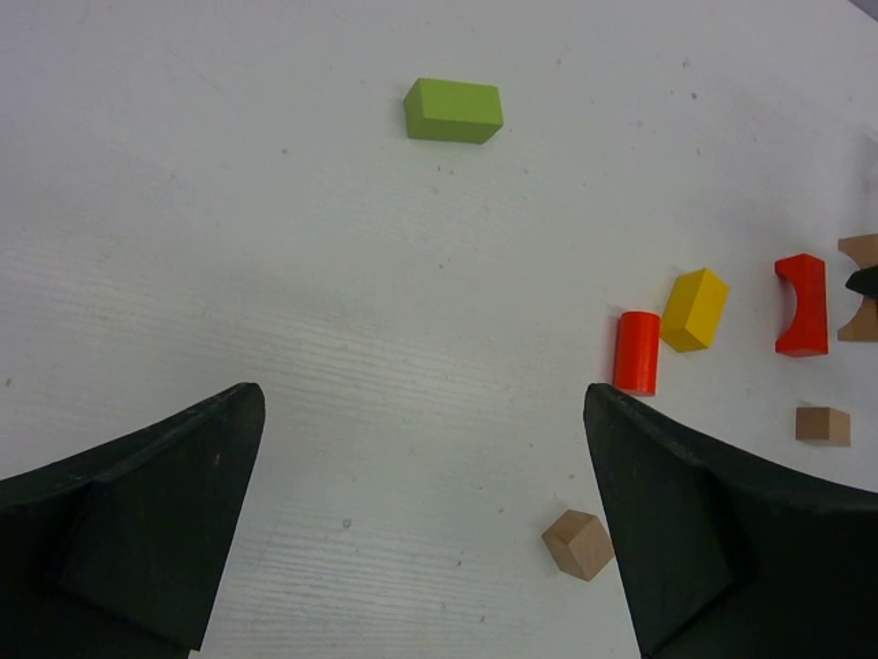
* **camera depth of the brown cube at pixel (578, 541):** 275 mm.
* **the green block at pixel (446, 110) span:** 54 mm.
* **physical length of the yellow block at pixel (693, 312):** 55 mm.
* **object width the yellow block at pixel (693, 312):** 34 mm.
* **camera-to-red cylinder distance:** 319 mm.
